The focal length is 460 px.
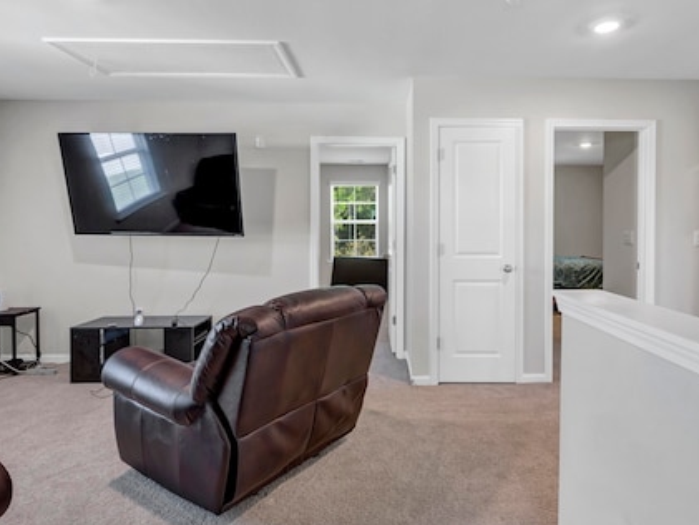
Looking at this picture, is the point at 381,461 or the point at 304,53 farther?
the point at 304,53

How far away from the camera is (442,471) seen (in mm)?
2290

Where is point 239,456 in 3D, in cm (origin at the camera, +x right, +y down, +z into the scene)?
(-43, 77, 195)

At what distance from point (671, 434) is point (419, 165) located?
8.66 feet

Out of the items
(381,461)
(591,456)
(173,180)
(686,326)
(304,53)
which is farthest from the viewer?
(173,180)

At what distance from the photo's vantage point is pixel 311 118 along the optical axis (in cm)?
419

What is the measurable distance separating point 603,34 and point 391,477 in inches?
107

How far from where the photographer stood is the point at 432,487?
2.15 m

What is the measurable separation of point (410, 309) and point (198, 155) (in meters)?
2.12

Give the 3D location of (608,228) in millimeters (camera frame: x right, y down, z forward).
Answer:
(2549, -338, 4233)

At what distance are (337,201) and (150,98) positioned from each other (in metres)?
3.88

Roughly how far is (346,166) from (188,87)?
3988 mm

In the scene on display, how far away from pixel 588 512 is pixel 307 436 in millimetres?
1280

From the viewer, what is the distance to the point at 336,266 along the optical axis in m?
6.66

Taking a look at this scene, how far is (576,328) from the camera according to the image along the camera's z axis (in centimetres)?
151

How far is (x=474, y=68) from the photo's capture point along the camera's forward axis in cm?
315

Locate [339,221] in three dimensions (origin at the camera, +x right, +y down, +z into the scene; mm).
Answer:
(-134, -705, 7688)

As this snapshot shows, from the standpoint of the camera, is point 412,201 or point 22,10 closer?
point 22,10

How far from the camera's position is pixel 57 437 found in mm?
2865

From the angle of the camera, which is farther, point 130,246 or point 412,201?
point 130,246

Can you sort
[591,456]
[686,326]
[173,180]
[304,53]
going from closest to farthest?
[686,326]
[591,456]
[304,53]
[173,180]

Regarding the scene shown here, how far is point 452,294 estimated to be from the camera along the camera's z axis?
348 centimetres

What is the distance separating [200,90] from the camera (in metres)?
3.88
